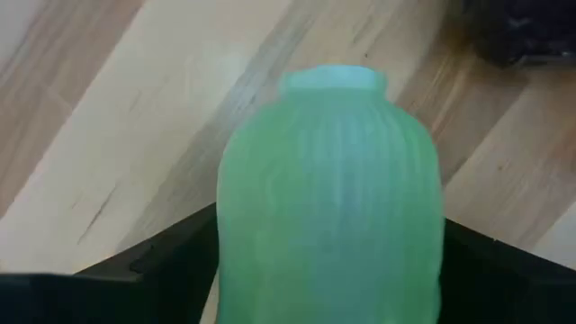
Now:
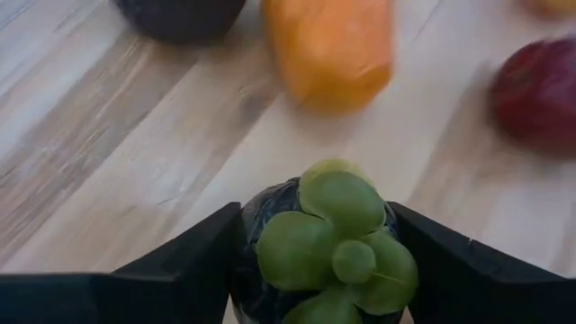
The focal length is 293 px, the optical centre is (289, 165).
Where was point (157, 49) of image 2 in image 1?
[480, 75]
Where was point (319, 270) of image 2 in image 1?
moved
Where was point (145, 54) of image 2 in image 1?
[465, 83]
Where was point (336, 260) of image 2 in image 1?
moved
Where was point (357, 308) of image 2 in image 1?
moved
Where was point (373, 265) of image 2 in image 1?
moved
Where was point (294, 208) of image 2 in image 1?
moved
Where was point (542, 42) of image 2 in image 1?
out of view
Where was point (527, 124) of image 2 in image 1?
out of view
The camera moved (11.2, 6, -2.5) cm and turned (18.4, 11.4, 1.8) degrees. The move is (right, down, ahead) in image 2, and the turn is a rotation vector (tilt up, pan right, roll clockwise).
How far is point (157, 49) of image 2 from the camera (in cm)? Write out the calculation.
Same point in image 1: (480, 75)
Lens distortion: small
Corrected for the turn = (480, 75) rotated by (-18.4, -11.4, -1.8) degrees = (398, 172)
Parallax in x = 398 - 157 = 241 px
Pixels from centre = 398 - 289 = 109 px
Depth = (focal length * move right - pixels from centre * move ahead) / parallax = (293 * 11.2 - 109 * (-2.5)) / 241 = (3281.6 - (-272.5)) / 241 = 3554.1 / 241 = 14.7 cm
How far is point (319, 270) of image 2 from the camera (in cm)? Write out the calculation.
Same point in image 1: it moved, so can't triangulate
Depth by eye ≈ 7.1 cm
